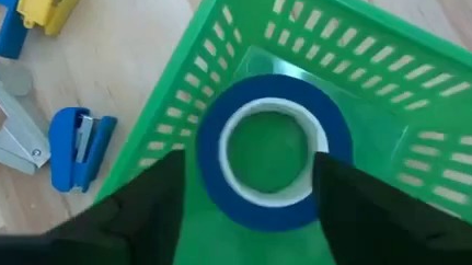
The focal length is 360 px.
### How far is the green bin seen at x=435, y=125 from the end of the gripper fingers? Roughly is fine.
about 9 cm

